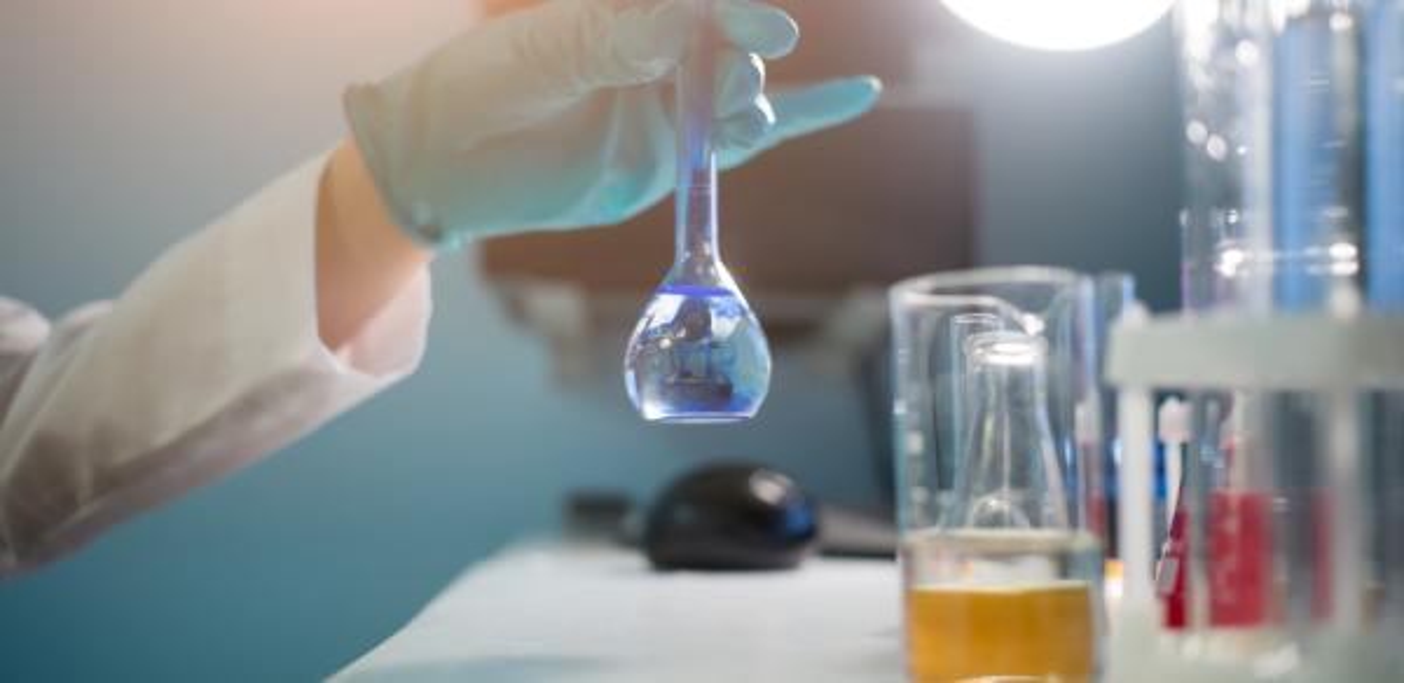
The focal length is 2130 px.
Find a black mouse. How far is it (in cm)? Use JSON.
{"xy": [731, 520], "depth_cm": 103.4}
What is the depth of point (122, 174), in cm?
95.4
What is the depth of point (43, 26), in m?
0.919
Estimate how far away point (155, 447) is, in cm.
91.3
